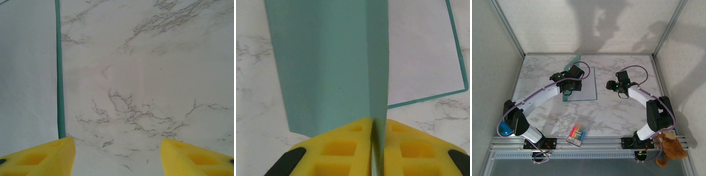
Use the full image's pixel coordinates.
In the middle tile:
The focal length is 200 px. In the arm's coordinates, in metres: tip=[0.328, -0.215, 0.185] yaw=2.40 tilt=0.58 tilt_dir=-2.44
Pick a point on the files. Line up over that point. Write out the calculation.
Files: at (420, 33)
Where the gripper would land: (367, 98)
Error right in the picture ≈ 0.074 m
Error up in the picture ≈ 0.088 m
Picture right, in the arm's axes = (cos(yaw), sin(yaw)) = (cos(2.40), sin(2.40)) = (-0.737, 0.675)
Picture up, in the arm's axes = (-sin(yaw), cos(yaw)) = (-0.675, -0.737)
Move = error right * picture right + error up * picture up = 0.074 * (-0.737, 0.675) + 0.088 * (-0.675, -0.737) = (-0.114, -0.015) m
Target = tip + move = (0.328, -0.215) + (-0.114, -0.015) = (0.214, -0.230) m
Distance to move = sqrt((-0.114)^2 + (-0.015)^2) = 0.115 m
Lined up before the move (within 0.02 m)? 0.115 >= 0.02, so no
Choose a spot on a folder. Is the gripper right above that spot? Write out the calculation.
Folder: at (326, 39)
Where the gripper would land: (367, 98)
Error right in the picture ≈ -0.055 m
Error up in the picture ≈ 0.076 m
Picture right, in the arm's axes = (cos(yaw), sin(yaw)) = (cos(2.40), sin(2.40)) = (-0.737, 0.675)
Picture up, in the arm's axes = (-sin(yaw), cos(yaw)) = (-0.675, -0.737)
Move = error right * picture right + error up * picture up = -0.055 * (-0.737, 0.675) + 0.076 * (-0.675, -0.737) = (-0.011, -0.093) m
Target = tip + move = (0.328, -0.215) + (-0.011, -0.093) = (0.317, -0.308) m
Distance to move = sqrt((-0.011)^2 + (-0.093)^2) = 0.094 m
Lined up (within 0.02 m)? 0.094 >= 0.02, so no
